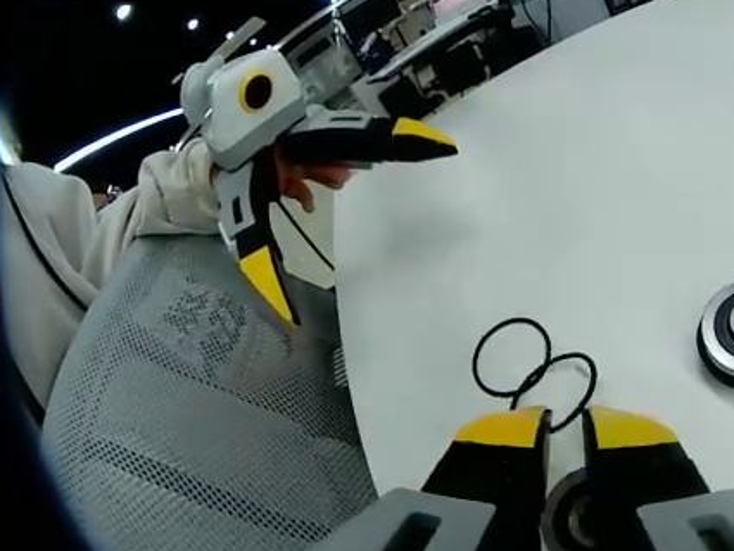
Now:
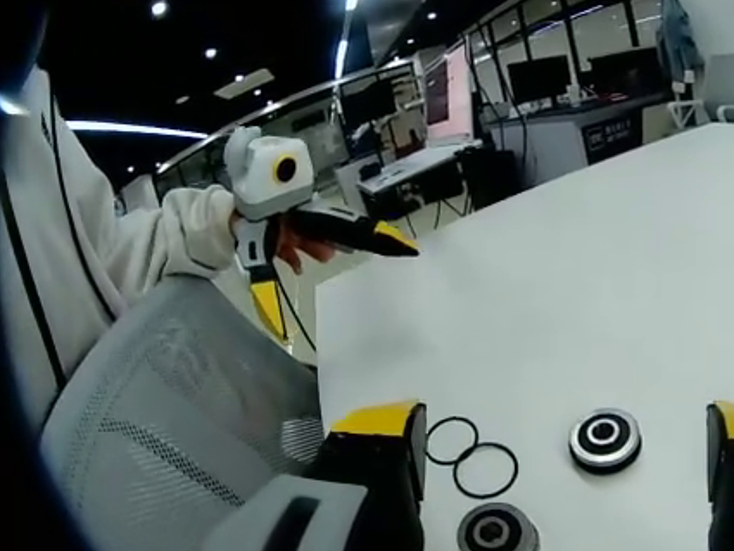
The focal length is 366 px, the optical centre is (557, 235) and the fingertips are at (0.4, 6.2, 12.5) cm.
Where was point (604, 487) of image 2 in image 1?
out of view
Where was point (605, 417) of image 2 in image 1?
out of view
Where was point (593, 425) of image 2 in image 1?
out of view
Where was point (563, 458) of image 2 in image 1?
[690, 367]
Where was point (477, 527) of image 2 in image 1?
[573, 515]
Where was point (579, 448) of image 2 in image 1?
[718, 349]
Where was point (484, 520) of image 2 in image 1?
[579, 503]
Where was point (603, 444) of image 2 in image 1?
out of view
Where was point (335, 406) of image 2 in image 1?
[361, 337]
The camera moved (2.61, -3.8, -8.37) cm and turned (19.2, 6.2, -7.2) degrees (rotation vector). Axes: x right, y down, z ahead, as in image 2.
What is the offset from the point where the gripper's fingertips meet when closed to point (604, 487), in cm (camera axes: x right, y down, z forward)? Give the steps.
In image 1: out of view, so can't triangulate
Depth ≈ 17.3 cm
Right of the camera ≈ 2.7 cm
Down from the camera ≈ 14.5 cm
Offset = (right, down, depth) - fingertips = (2.7, 14.5, 17.3) - (0.4, 6.2, 12.5) = (2.3, 8.3, 4.8) cm
Is that point where the fingertips would close? no
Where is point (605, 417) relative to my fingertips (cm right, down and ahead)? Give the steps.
In image 1: out of view, so can't triangulate
Depth ≈ 20.1 cm
Right of the camera ≈ 2.9 cm
Down from the camera ≈ 11.0 cm
Offset = (right, down, depth) - fingertips = (2.9, 11.0, 20.1) - (0.4, 6.2, 12.5) = (2.5, 4.8, 7.6) cm
Is that point where the fingertips would close? no
